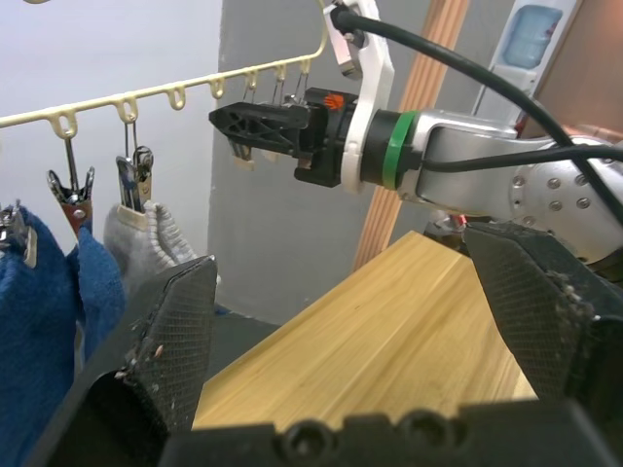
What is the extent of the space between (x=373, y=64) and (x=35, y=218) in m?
0.21

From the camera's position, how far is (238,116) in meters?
0.24

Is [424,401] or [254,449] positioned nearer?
[254,449]

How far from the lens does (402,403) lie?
1.147 ft

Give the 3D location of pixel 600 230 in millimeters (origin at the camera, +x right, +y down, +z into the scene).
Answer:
(147, -2, 193)

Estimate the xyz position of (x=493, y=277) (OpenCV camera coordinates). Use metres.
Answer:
(0.044, 0.011, 0.093)

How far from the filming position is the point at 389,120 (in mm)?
233

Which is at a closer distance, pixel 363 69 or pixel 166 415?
pixel 166 415

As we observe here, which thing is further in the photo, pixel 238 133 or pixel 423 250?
pixel 423 250

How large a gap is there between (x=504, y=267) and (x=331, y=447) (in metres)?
0.06

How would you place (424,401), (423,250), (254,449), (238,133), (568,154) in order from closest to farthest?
(254,449), (568,154), (238,133), (424,401), (423,250)

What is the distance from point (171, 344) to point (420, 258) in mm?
546

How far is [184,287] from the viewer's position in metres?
0.09

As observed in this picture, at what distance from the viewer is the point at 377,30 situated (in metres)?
0.19

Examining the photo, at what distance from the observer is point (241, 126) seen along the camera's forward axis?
0.793ft

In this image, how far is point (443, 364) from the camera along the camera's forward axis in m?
0.41

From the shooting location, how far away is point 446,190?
9.09 inches

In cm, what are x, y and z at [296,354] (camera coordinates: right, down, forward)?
(-1.5, 11.6, 36.8)

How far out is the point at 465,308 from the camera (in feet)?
1.65

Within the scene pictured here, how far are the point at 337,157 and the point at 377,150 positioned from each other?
26 mm

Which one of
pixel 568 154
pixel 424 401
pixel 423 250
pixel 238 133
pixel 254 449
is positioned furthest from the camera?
pixel 423 250

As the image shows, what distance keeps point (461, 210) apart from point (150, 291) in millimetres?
199

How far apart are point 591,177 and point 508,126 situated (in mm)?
51
